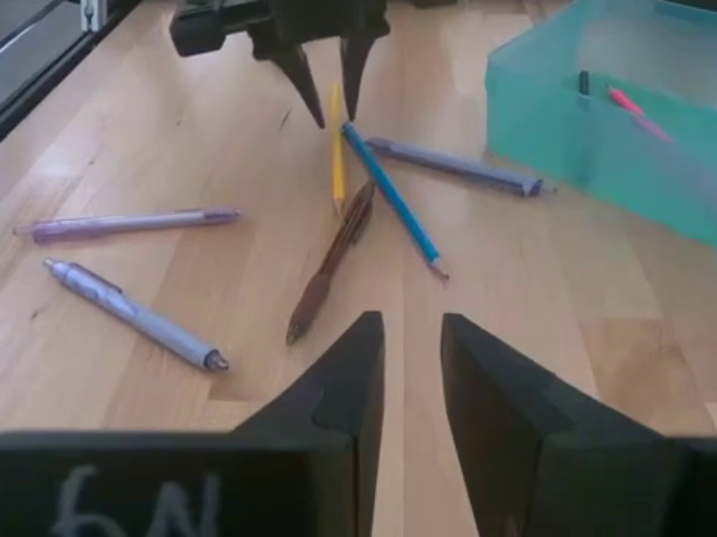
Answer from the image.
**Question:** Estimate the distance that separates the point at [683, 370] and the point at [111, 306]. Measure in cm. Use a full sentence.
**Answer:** The direct distance between the point at [683, 370] and the point at [111, 306] works out to 29.9 cm.

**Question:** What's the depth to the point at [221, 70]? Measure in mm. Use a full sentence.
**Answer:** The point at [221, 70] lies at roughly 474 mm from the camera.

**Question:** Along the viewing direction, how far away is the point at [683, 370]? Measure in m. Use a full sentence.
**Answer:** The estimated depth of the point at [683, 370] from the camera is 0.236 m.

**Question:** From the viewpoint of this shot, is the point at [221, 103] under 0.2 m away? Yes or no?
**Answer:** No.

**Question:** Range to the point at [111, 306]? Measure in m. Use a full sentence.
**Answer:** The point at [111, 306] appears at a camera distance of 0.266 m.

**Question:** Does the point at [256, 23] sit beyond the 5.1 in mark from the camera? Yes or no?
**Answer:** Yes.

